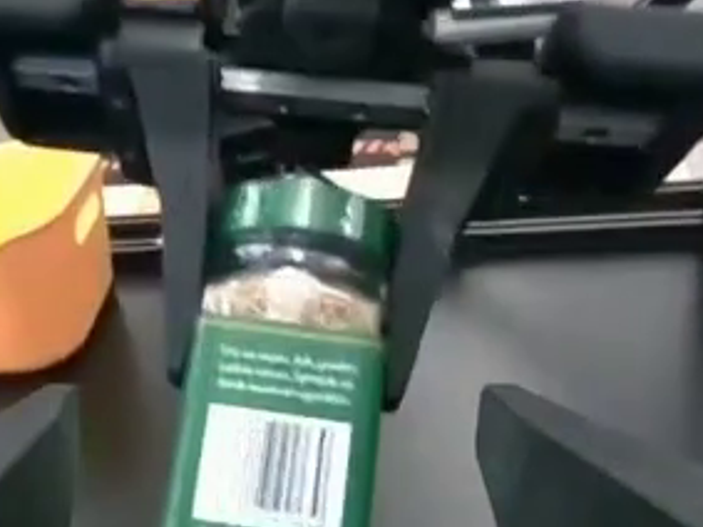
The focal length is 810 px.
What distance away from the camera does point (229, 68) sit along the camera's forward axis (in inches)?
8.48

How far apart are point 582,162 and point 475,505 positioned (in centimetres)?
25.7

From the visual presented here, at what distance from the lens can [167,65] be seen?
0.19 metres

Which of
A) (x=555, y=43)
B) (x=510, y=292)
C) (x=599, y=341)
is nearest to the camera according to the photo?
(x=555, y=43)

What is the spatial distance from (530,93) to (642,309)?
421 mm

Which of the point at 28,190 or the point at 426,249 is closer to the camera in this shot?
the point at 426,249

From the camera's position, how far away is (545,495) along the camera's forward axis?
94 mm

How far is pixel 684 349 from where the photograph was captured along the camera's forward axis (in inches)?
21.32

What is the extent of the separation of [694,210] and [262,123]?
530mm

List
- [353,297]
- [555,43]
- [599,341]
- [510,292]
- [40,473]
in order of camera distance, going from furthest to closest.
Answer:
[510,292] > [599,341] > [555,43] > [353,297] > [40,473]

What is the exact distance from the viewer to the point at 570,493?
3.50 inches

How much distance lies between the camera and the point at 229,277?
0.598ft

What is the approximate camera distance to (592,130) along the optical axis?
222mm

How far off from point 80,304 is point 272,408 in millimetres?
443

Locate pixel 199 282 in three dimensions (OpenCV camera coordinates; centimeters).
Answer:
(-3.5, 0.4, 18.3)

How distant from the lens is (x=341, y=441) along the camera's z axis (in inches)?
6.65

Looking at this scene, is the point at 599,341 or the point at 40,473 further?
the point at 599,341

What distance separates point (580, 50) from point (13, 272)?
0.42 m

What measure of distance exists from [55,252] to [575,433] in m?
0.50

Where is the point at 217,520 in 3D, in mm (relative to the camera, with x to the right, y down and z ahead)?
(-27, 52, 159)

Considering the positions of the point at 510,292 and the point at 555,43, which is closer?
the point at 555,43

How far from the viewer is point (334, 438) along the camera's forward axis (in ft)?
0.55

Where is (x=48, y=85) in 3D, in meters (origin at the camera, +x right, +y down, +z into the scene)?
(-0.083, -0.049, 0.209)
